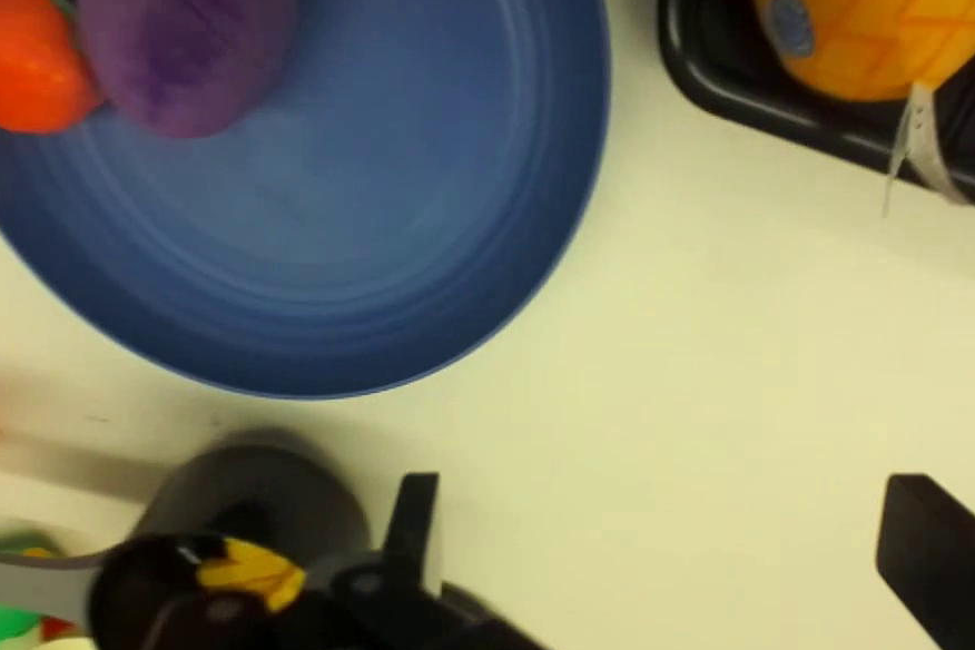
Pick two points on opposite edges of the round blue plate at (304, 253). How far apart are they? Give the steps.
Physical size ≈ 23.4 cm
Opposite edges: (19, 254), (602, 143)
Size in pixels = sqrt((602 - 19)^2 + (254 - 143)^2) = 593 px
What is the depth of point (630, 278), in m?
0.37
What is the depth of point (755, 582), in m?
0.44
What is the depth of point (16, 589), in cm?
34.8
